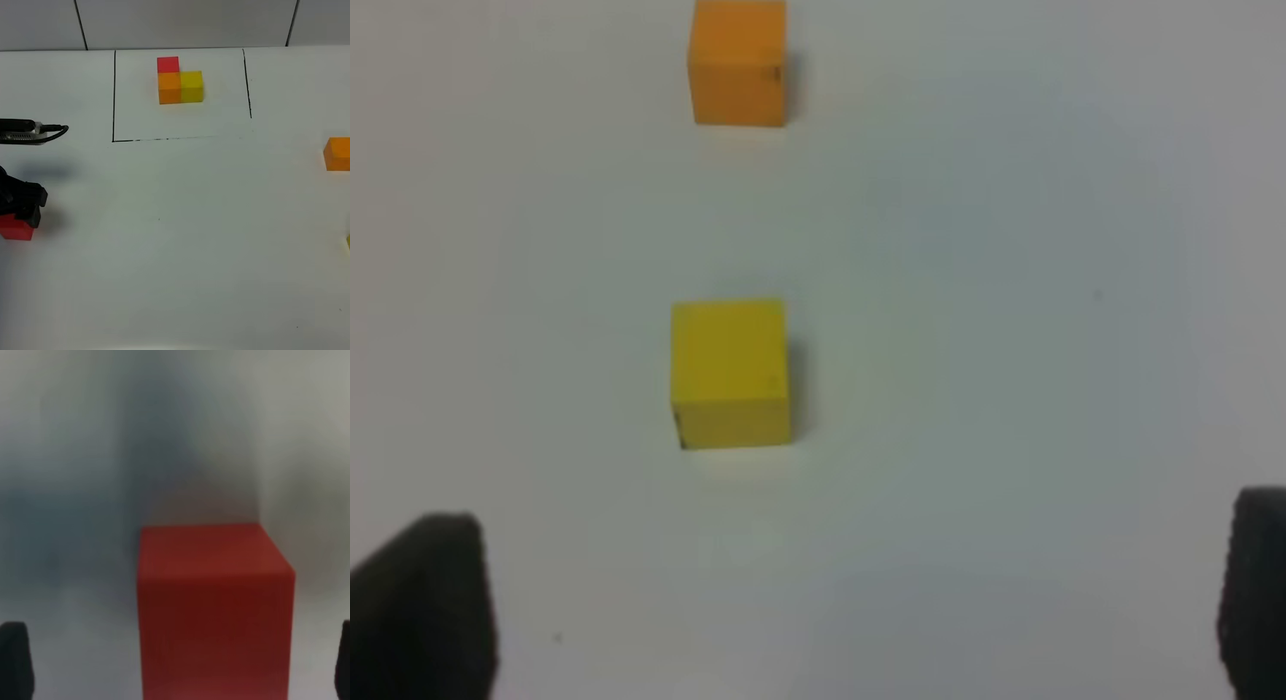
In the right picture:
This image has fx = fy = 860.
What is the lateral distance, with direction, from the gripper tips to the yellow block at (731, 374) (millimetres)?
It's 30 mm left.

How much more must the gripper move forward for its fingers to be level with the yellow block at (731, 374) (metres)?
I'd say 0.200 m.

